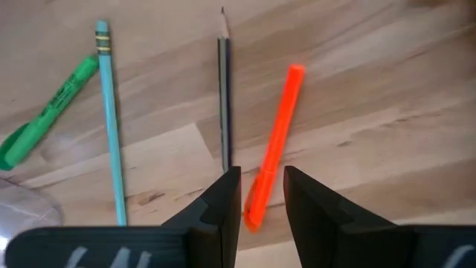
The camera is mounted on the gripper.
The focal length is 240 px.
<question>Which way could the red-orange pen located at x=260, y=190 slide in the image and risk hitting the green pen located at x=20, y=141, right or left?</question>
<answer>Left.</answer>
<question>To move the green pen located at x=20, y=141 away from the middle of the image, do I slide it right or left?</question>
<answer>Left.</answer>
